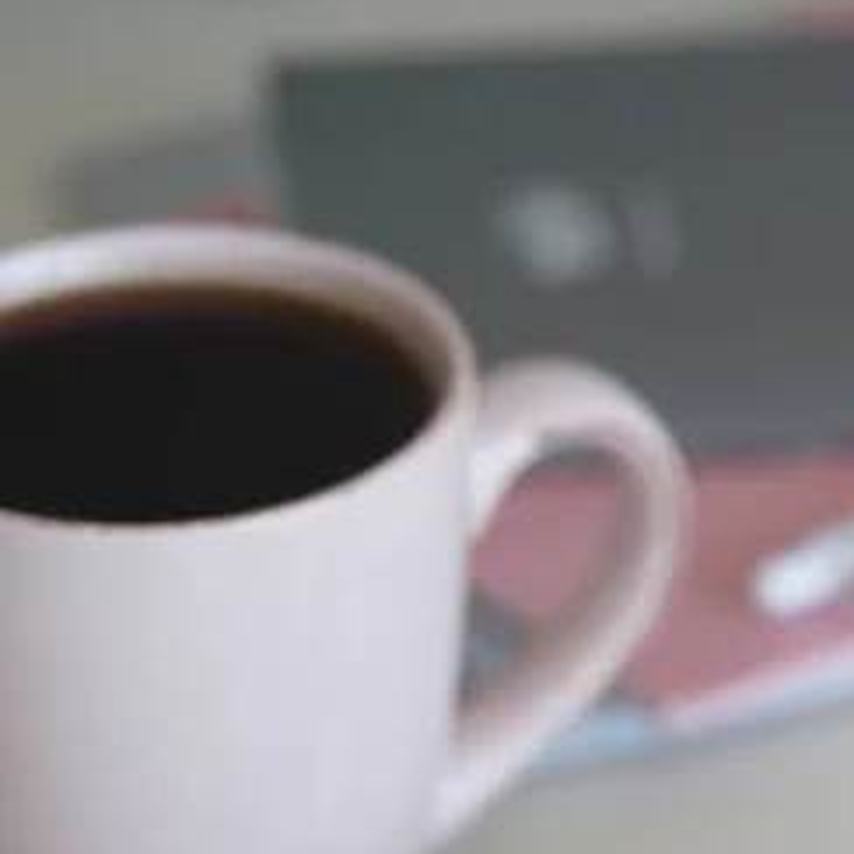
the mug handle at (607,596) width across	3.1 centimetres
front-most of the gray notebook at (768,225), the mug handle at (607,596)	The mug handle
the mug handle at (607,596) max extent	7.5 centimetres
the mug handle at (607,596) to the gray notebook at (768,225) dist	18.3 centimetres
